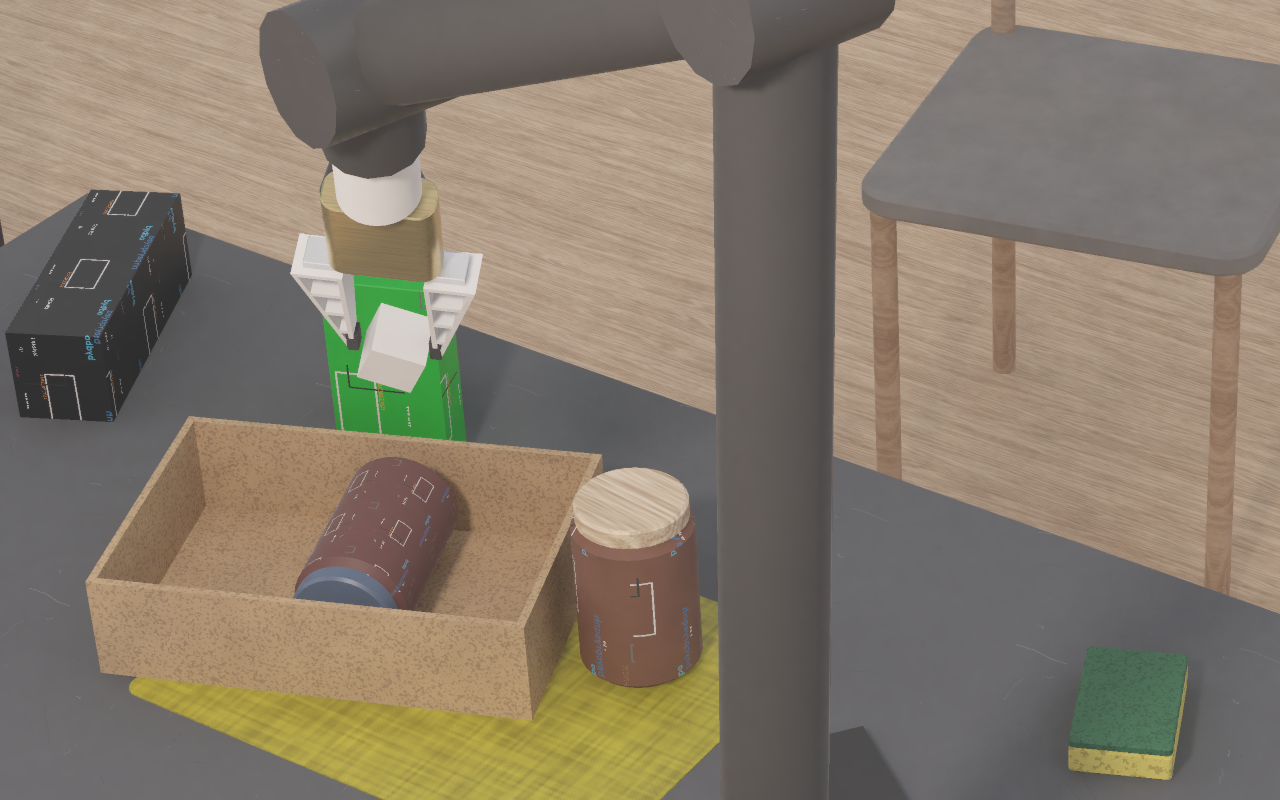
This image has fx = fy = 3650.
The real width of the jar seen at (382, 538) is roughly 0.08 m.
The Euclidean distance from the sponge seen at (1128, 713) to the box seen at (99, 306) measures 0.85 m.
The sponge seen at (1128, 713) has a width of 0.07 m.
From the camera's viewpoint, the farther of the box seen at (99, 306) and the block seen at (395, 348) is the box.
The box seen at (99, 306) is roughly 0.10 m across.
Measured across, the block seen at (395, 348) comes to 0.04 m.
